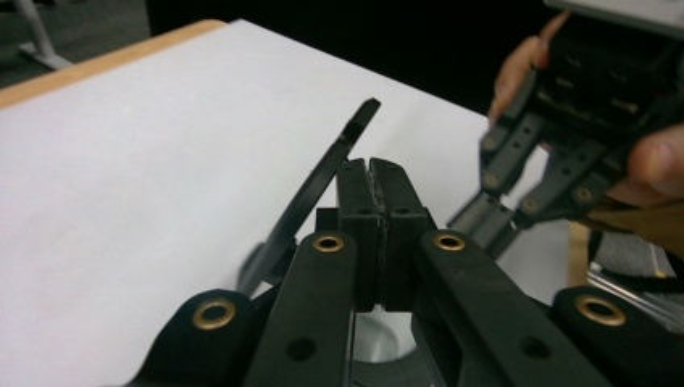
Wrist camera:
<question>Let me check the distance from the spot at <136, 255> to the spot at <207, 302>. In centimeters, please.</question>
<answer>Just about 21.4 cm.</answer>
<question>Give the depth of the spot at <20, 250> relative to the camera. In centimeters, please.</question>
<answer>It's roughly 22.6 cm from the lens.</answer>
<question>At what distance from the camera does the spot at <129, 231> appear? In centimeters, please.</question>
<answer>25.1 cm from the camera.</answer>
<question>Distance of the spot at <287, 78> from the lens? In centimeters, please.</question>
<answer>About 44.8 cm from the camera.</answer>
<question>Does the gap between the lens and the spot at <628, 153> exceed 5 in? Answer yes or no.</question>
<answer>Yes.</answer>
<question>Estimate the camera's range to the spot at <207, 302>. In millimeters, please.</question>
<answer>62 mm from the camera.</answer>
